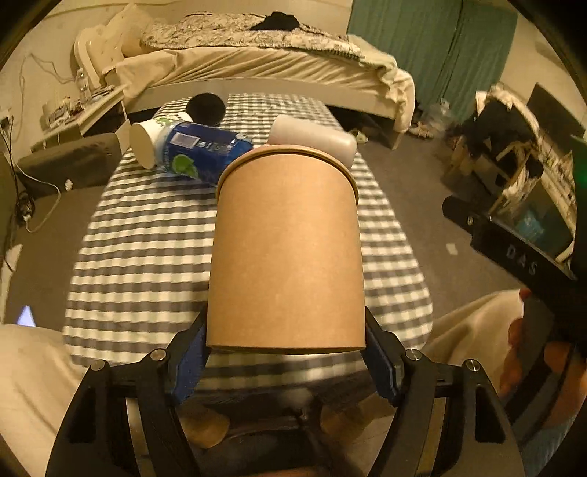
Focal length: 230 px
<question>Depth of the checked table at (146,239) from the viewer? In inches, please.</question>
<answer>It's 8.1in away.</answer>
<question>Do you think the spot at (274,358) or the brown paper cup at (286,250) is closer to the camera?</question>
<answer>The nearer one is the brown paper cup at (286,250).</answer>
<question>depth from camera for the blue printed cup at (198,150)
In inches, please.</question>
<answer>Around 8.1in.</answer>
